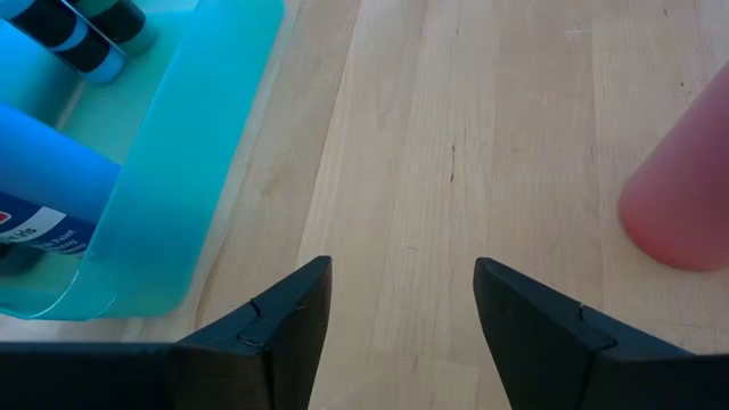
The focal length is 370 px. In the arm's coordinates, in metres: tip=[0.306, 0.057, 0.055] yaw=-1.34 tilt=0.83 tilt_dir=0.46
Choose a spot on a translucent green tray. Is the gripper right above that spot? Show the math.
Translucent green tray: pixel (161, 120)
Spot straight below the gripper: (426, 311)
Gap right in the image ≈ -0.108 m
Gap up in the image ≈ 0.080 m
Image right, in the arm's axes = (cos(yaw), sin(yaw)) = (cos(-1.34), sin(-1.34)) = (0.229, -0.973)
Image up, in the arm's axes = (-sin(yaw), cos(yaw)) = (0.973, 0.229)
Move = gap right × image right + gap up × image up = -0.108 × (0.229, -0.973) + 0.080 × (0.973, 0.229) = (0.053, 0.123) m
Target = tip + move = (0.306, 0.057) + (0.053, 0.123) = (0.359, 0.180) m
Distance to move = √(0.053² + 0.123²) = 0.134 m
Lined up (within 0.02 m)? 0.134 ≥ 0.02, so no
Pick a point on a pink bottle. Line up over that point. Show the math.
Pink bottle: pixel (674, 198)
Spot straight below the gripper: (426, 311)
Gap right in the image ≈ 0.090 m
Gap up in the image ≈ 0.026 m
Image right, in the arm's axes = (cos(yaw), sin(yaw)) = (cos(-1.34), sin(-1.34)) = (0.229, -0.973)
Image up, in the arm's axes = (-sin(yaw), cos(yaw)) = (0.973, 0.229)
Move = gap right × image right + gap up × image up = 0.090 × (0.229, -0.973) + 0.026 × (0.973, 0.229) = (0.046, -0.082) m
Target = tip + move = (0.306, 0.057) + (0.046, -0.082) = (0.352, -0.025) m
Distance to move = √(0.046² + (-0.082)²) = 0.094 m
Lined up before moving (within 0.02 m)? 0.094 ≥ 0.02, so no
